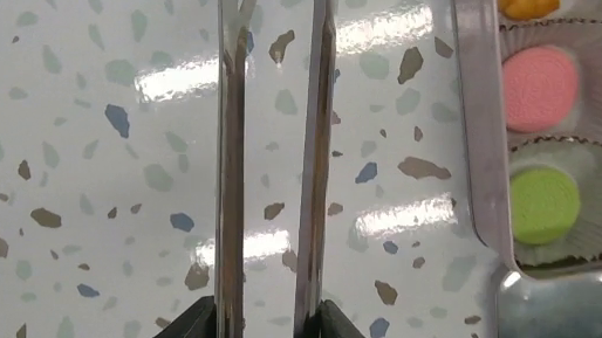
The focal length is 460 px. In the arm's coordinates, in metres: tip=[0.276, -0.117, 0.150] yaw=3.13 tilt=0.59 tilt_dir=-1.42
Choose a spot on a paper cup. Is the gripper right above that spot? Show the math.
Paper cup: pixel (597, 232)
Going straight down, the gripper lands at: (300, 214)
Error right in the image: about 0.165 m
Error up in the image: about 0.001 m
Image right, in the arm's axes = (cos(yaw), sin(yaw)) = (cos(3.13), sin(3.13)) = (-1.000, 0.012)
Image up, in the arm's axes = (-sin(yaw), cos(yaw)) = (-0.012, -1.000)
Move = error right * image right + error up * image up = 0.165 * (-1.000, 0.012) + 0.001 * (-0.012, -1.000) = (-0.165, 0.001) m
New position = tip + move = (0.276, -0.117) + (-0.165, 0.001) = (0.111, -0.116) m
Length of the move = sqrt((-0.165)^2 + 0.001^2) = 0.165 m
Lined up (within 0.02 m)? 0.165 >= 0.02, so no
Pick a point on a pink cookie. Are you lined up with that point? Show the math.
Pink cookie: pixel (540, 76)
Going straight down, the gripper lands at: (300, 214)
Error right in the image: about 0.127 m
Error up in the image: about 0.081 m
Image right, in the arm's axes = (cos(yaw), sin(yaw)) = (cos(3.13), sin(3.13)) = (-1.000, 0.012)
Image up, in the arm's axes = (-sin(yaw), cos(yaw)) = (-0.012, -1.000)
Move = error right * image right + error up * image up = 0.127 * (-1.000, 0.012) + 0.081 * (-0.012, -1.000) = (-0.128, -0.079) m
New position = tip + move = (0.276, -0.117) + (-0.128, -0.079) = (0.148, -0.196) m
Length of the move = sqrt((-0.128)^2 + (-0.079)^2) = 0.150 m
Lined up (within 0.02 m)? 0.150 >= 0.02, so no
